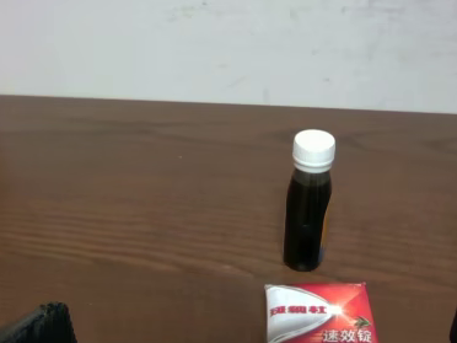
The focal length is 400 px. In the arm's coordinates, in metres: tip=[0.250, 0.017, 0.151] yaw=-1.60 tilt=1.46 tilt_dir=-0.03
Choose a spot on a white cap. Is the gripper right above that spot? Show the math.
White cap: at (315, 141)
Spot straight below the gripper: below the image
Gap right in the image ≈ 0.042 m
Gap up in the image ≈ 0.189 m
Image right, in the arm's axes = (cos(yaw), sin(yaw)) = (cos(-1.60), sin(-1.60)) = (-0.029, -1.000)
Image up, in the arm's axes = (-sin(yaw), cos(yaw)) = (1.000, -0.029)
Move = gap right × image right + gap up × image up = 0.042 × (-0.029, -1.000) + 0.189 × (1.000, -0.029) = (0.188, -0.047) m
Goal = tip + move = (0.250, 0.017) + (0.188, -0.047) = (0.438, -0.030) m
Distance to move = √(0.188² + (-0.047)²) = 0.194 m
Lined up (within 0.02 m)? 0.194 ≥ 0.02, so no
